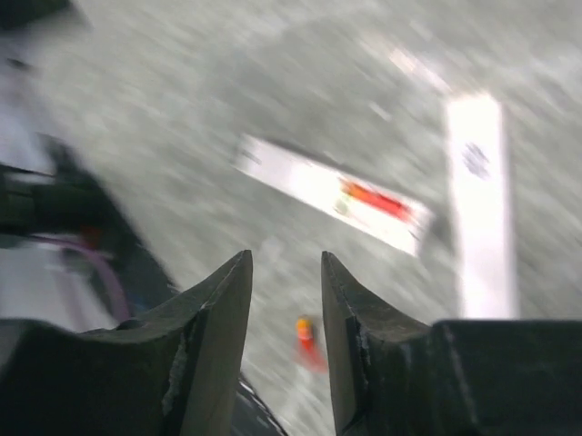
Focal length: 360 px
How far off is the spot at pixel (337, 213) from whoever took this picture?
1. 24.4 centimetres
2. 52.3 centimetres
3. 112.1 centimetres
1
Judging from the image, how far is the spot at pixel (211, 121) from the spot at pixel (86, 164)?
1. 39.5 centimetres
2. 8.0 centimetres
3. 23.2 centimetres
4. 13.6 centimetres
3
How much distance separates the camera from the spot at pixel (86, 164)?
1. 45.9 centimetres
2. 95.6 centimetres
1
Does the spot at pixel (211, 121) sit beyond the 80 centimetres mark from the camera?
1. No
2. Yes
1
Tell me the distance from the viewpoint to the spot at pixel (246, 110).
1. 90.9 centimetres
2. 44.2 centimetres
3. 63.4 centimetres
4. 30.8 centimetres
4
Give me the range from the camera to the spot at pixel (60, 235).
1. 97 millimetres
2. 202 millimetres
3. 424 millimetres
3
